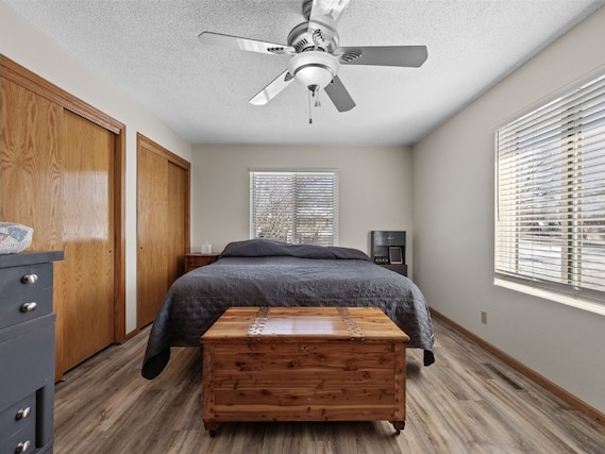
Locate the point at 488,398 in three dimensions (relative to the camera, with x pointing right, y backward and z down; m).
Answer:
(1.18, -1.92, 1.09)

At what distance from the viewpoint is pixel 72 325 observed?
7.64 feet

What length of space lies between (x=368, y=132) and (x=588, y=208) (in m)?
2.59

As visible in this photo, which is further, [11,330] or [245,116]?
[245,116]

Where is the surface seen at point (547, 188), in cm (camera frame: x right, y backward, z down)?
(174, -214, -27)

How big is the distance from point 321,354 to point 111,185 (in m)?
2.45

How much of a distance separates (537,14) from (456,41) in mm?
428

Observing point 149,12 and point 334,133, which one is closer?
point 149,12

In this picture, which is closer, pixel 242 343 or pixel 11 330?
pixel 11 330

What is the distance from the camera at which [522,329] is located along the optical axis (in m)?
2.29

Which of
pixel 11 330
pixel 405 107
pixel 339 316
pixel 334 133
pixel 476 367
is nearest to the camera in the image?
pixel 11 330

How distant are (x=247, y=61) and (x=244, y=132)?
173 centimetres

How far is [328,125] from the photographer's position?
12.2 ft

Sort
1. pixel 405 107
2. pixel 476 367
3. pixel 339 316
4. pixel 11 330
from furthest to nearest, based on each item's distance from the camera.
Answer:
pixel 405 107
pixel 476 367
pixel 339 316
pixel 11 330

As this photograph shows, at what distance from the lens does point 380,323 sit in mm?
1715

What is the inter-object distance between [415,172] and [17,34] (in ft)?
14.3

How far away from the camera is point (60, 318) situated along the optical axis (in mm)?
2208

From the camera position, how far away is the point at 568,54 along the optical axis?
1916mm

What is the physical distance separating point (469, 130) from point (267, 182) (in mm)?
2738

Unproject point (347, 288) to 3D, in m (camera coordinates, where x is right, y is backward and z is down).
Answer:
(0.33, -2.21, 0.45)

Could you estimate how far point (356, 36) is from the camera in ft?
6.50

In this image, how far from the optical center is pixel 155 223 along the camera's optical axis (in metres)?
3.55

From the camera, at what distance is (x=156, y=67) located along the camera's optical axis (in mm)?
2392
